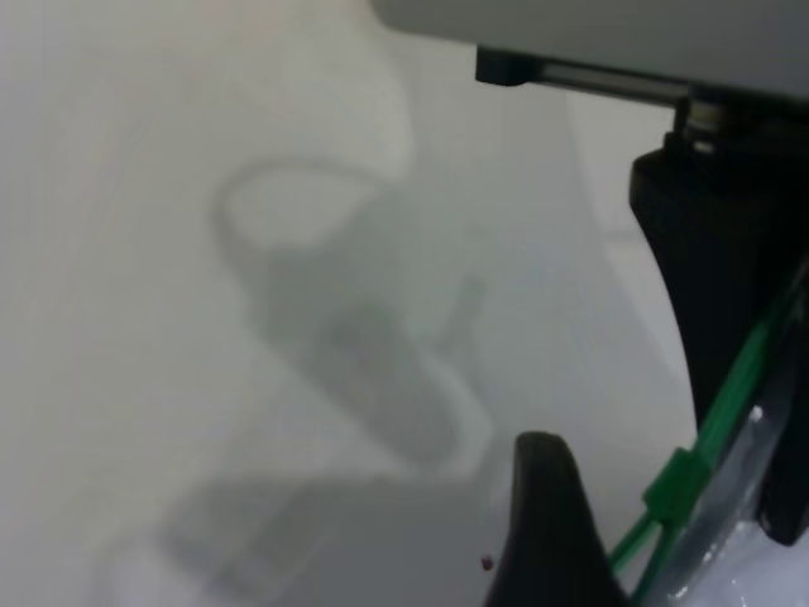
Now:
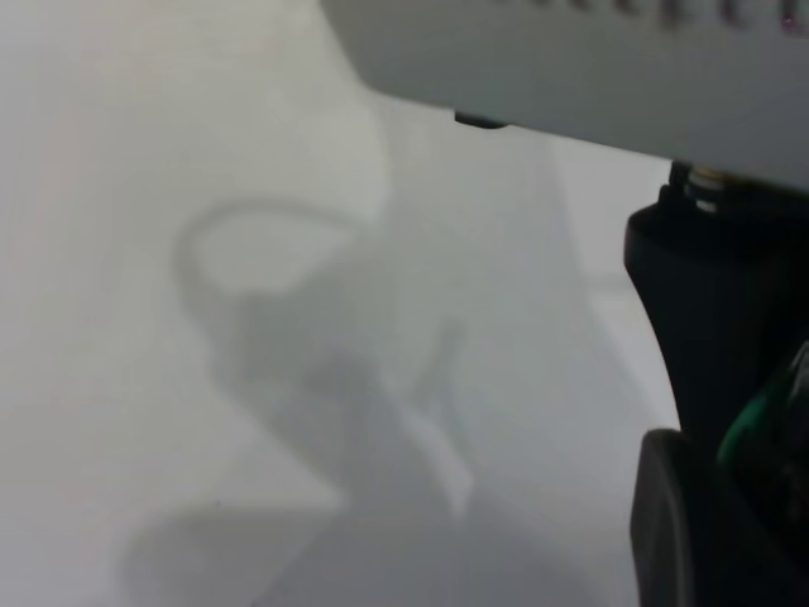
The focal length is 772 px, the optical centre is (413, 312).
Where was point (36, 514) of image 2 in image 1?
[85, 451]
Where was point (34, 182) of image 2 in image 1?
[76, 142]
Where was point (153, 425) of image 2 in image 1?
[192, 371]
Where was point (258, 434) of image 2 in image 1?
[289, 380]
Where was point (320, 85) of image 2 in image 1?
[346, 46]
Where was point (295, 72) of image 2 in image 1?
[322, 34]
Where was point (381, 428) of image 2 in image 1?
[404, 376]
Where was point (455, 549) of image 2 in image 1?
[475, 489]
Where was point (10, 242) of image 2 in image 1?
[55, 199]
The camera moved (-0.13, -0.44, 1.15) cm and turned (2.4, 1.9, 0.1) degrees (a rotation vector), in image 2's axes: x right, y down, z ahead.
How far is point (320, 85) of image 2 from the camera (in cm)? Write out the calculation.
In image 1: (346, 46)
Lens distortion: small
With the camera's turn undone = (346, 46) rotated by (-2.4, -1.9, -0.1) degrees = (321, 81)
Shift in y = 81 - 85 = -4 px, too small to triangulate
Depth by eye ~ 28.6 cm
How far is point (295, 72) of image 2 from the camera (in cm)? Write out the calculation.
In image 1: (322, 34)
Lens distortion: small
With the camera's turn undone = (322, 34) rotated by (-2.4, -1.9, -0.1) degrees = (297, 69)
Shift in y = 69 - 72 = -3 px, too small to triangulate
Depth by eye ~ 28.6 cm
